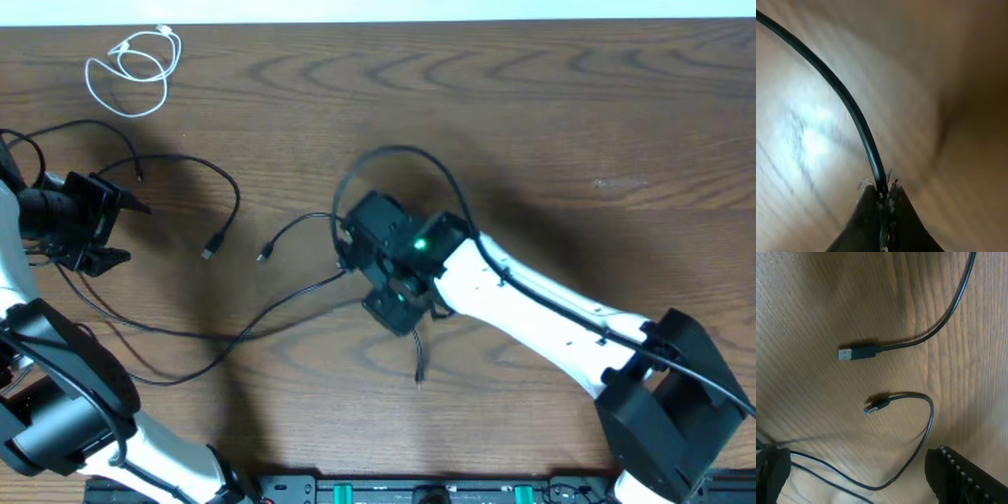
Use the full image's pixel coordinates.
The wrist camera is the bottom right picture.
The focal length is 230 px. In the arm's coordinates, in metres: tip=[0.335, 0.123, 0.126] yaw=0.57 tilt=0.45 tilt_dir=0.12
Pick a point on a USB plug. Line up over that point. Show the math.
USB plug: at (857, 353)
Spot straight below the gripper: (795, 329)
Gap right in the picture ≈ 0.056 m
Gap up in the picture ≈ -0.033 m
Picture right, in the arm's axes = (cos(yaw), sin(yaw)) = (cos(0.57), sin(0.57)) = (0.842, 0.540)
Picture up, in the arm's axes = (-sin(yaw), cos(yaw)) = (-0.540, 0.842)
Move = gap right * picture right + gap up * picture up = 0.056 * (0.842, 0.540) + (-0.033) * (-0.540, 0.842) = (0.065, 0.002) m
Target = tip + move = (0.335, 0.123) + (0.065, 0.002) = (0.400, 0.125) m
Length of the move = sqrt(0.065^2 + 0.002^2) = 0.065 m
Lined up before moving (within 0.02 m)? 0.065 >= 0.02, so no
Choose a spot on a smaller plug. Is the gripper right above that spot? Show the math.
Smaller plug: at (874, 404)
Spot straight below the gripper: (795, 329)
Gap right in the picture ≈ 0.080 m
Gap up in the picture ≈ -0.116 m
Picture right, in the arm's axes = (cos(yaw), sin(yaw)) = (cos(0.57), sin(0.57)) = (0.842, 0.540)
Picture up, in the arm's axes = (-sin(yaw), cos(yaw)) = (-0.540, 0.842)
Move = gap right * picture right + gap up * picture up = 0.080 * (0.842, 0.540) + (-0.116) * (-0.540, 0.842) = (0.130, -0.054) m
Target = tip + move = (0.335, 0.123) + (0.130, -0.054) = (0.465, 0.069) m
Length of the move = sqrt(0.130^2 + (-0.054)^2) = 0.141 m
Lined up (within 0.02 m)? 0.141 >= 0.02, so no
